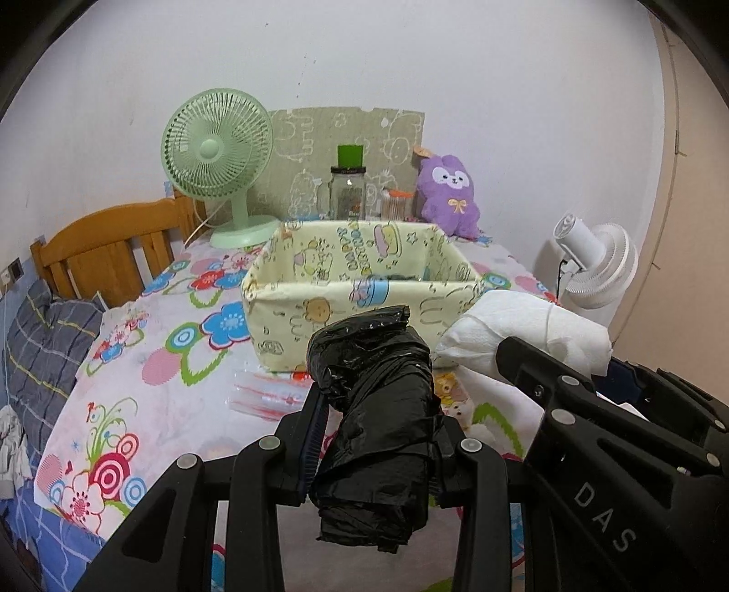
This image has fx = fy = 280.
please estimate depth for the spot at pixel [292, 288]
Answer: Roughly 196 millimeters from the viewpoint.
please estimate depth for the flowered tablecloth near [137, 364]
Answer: Roughly 247 millimeters from the viewpoint.
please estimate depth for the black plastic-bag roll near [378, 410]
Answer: Roughly 80 millimeters from the viewpoint.
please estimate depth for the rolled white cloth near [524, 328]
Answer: Roughly 114 millimeters from the viewpoint.
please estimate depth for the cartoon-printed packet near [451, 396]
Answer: Roughly 214 millimeters from the viewpoint.
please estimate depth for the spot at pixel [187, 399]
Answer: Roughly 222 millimeters from the viewpoint.
